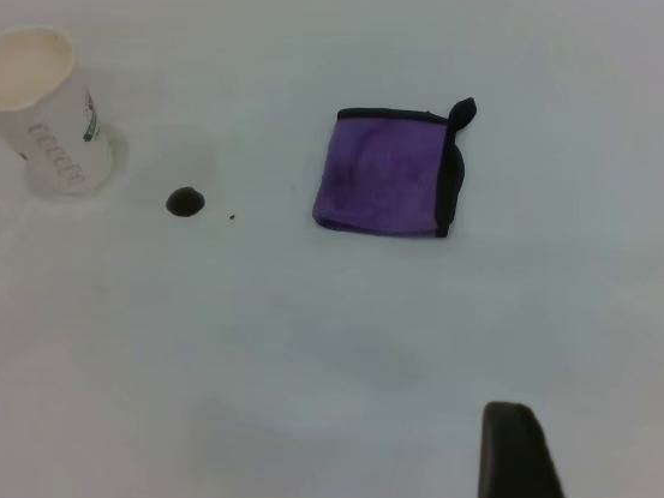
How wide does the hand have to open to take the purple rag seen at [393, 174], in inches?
~4 inches
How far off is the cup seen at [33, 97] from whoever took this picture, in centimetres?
~54 centimetres
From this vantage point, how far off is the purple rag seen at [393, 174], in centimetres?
~59 centimetres
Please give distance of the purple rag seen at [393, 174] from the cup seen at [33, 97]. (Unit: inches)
~11 inches
